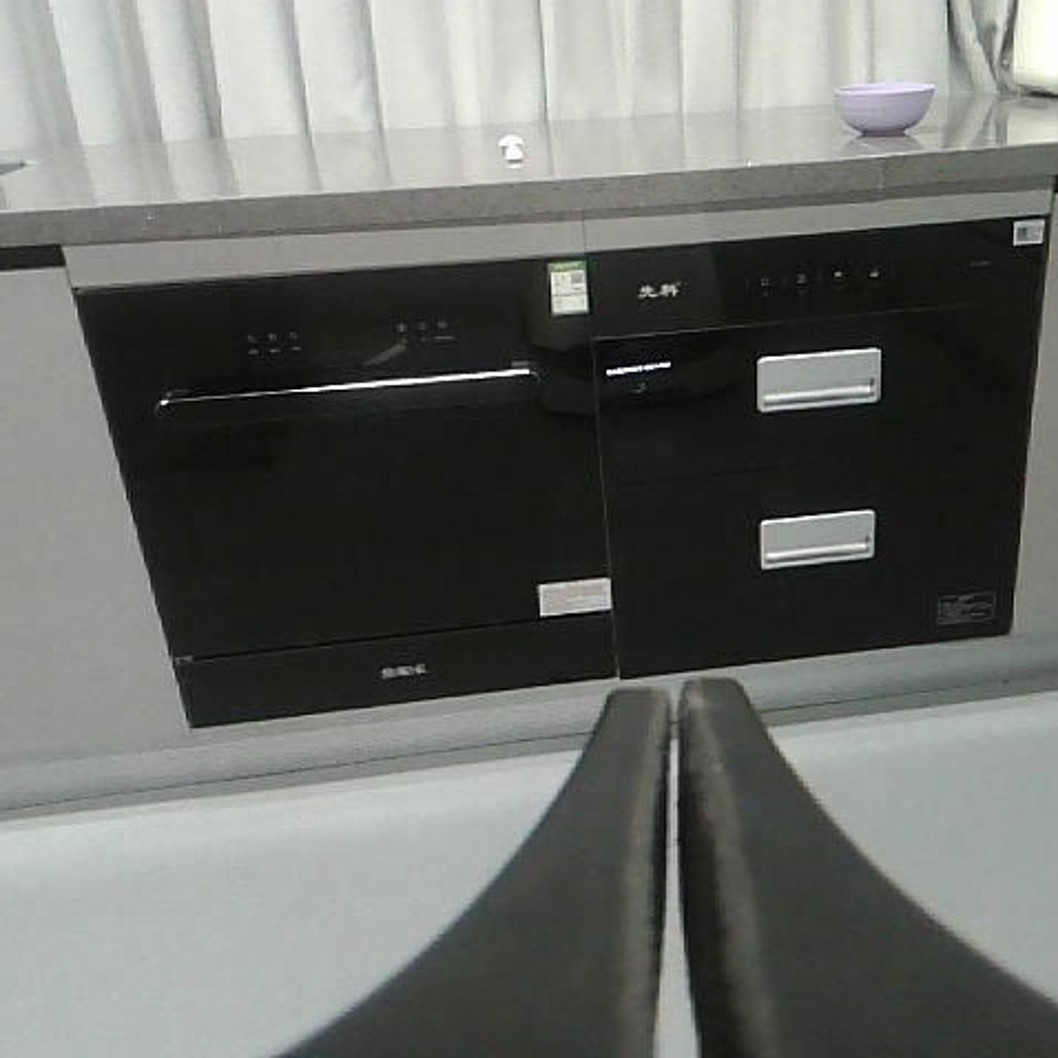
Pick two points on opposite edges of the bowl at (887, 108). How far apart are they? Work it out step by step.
True size ≈ 11.7 cm
Endpoints: (837, 108), (928, 108)
Apparent size = 928 − 837 = 91 px
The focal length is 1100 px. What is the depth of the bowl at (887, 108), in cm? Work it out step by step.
Distance = focal length × true size / apparent size = 1100 × 11.7 / 91 = 141.4 cm
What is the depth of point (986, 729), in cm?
161.1
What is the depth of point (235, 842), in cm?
146.4
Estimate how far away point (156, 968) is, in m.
1.270
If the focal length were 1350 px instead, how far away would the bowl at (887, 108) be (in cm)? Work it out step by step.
Distance = focal length × true size / apparent size = 1350 × 11.7 / 91 = 173.6 cm
